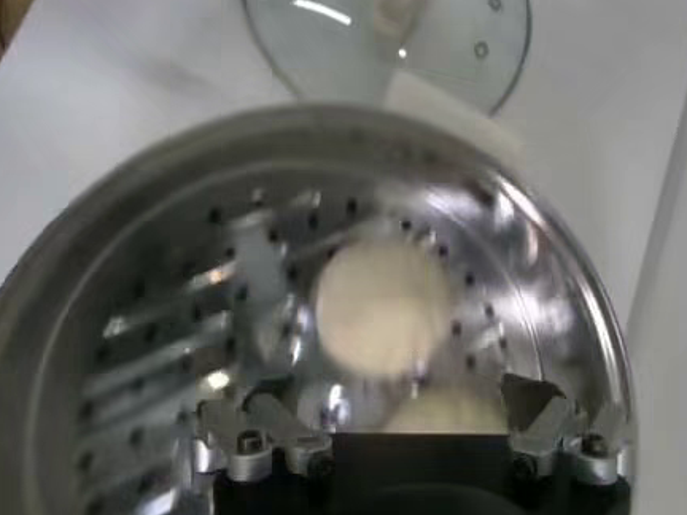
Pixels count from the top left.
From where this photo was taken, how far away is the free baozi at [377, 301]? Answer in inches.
11
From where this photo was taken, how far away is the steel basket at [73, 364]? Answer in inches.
10
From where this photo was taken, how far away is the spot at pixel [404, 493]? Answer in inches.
5
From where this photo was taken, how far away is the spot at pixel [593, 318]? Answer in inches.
10
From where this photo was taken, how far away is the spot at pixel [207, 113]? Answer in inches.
17
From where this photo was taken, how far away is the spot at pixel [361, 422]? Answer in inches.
11
